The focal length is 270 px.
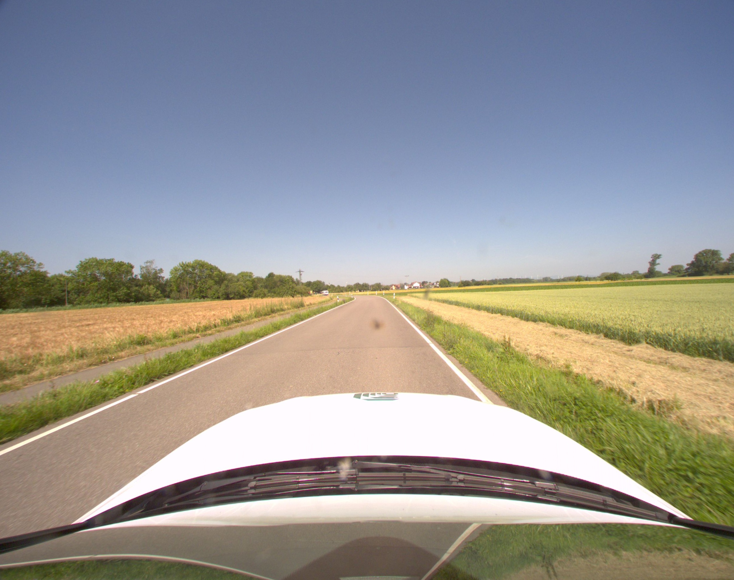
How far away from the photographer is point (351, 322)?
12.7m

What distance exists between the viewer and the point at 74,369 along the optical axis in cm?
740

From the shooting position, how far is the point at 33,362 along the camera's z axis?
24.6 ft

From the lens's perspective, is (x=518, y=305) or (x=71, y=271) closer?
(x=518, y=305)

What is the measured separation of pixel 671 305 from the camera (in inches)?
641

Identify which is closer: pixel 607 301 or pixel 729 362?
pixel 729 362

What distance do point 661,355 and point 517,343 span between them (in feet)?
10.9

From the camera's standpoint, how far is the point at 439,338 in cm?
788

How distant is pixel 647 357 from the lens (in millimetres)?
7275

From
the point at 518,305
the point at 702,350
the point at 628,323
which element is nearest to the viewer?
the point at 702,350

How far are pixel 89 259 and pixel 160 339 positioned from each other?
99.2 metres

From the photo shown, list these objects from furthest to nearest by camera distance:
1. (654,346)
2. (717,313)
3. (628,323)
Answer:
1. (717,313)
2. (628,323)
3. (654,346)

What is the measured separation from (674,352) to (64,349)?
1751cm

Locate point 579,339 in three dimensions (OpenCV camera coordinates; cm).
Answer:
(748, 181, 990)

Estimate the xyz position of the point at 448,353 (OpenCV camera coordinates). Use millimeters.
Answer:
(1808, 1526, 6520)

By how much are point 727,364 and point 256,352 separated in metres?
11.3

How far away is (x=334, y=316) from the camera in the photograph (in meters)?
17.5

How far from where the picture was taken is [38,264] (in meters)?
62.9

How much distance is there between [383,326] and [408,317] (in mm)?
4097

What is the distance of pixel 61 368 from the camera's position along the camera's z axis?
7265 mm

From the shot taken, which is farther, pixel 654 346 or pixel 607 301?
pixel 607 301

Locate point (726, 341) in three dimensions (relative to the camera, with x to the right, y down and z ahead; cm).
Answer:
(853, 125, 661)

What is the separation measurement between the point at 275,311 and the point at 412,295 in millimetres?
46015
